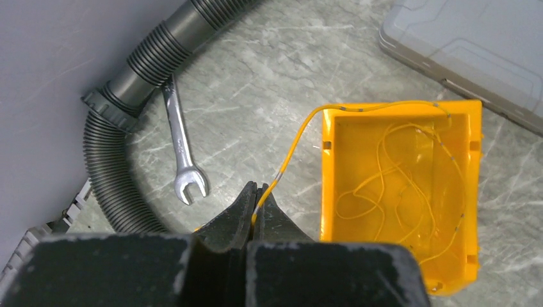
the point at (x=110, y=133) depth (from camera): 13.2 inches.
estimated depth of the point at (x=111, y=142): 13.4 inches.
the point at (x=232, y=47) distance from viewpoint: 13.0 inches.
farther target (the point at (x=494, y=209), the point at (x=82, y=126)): The point at (x=82, y=126).
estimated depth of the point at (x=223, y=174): 13.5 inches.
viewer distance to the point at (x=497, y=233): 10.8 inches.
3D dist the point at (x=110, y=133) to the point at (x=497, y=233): 17.4 inches.
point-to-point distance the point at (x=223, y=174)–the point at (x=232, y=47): 6.1 inches.
